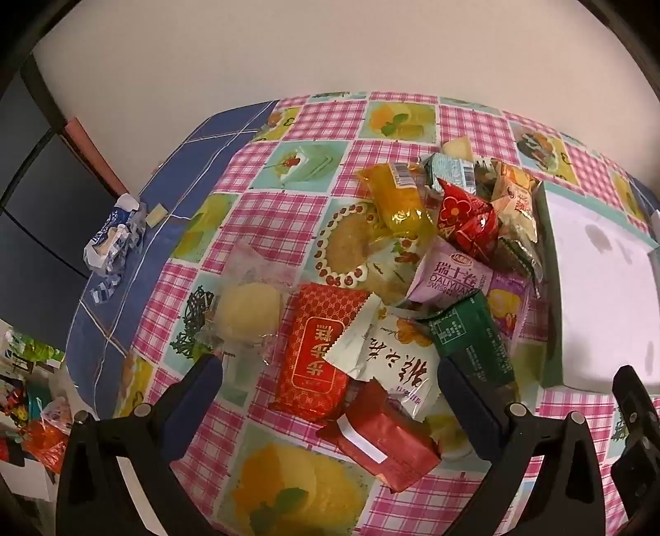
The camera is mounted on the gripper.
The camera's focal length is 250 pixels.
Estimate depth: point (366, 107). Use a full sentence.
The camera sees point (366, 107) at a depth of 34.5 cm.

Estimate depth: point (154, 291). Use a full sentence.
The camera sees point (154, 291) at a depth of 26.7 cm.

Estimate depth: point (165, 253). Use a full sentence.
The camera sees point (165, 253) at a depth of 29.4 cm.

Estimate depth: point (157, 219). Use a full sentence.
The camera sees point (157, 219) at a depth of 32.9 cm.

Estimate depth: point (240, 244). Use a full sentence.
The camera sees point (240, 244) at a depth of 26.3 cm.

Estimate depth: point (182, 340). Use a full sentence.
The camera sees point (182, 340) at a depth of 22.9 cm.

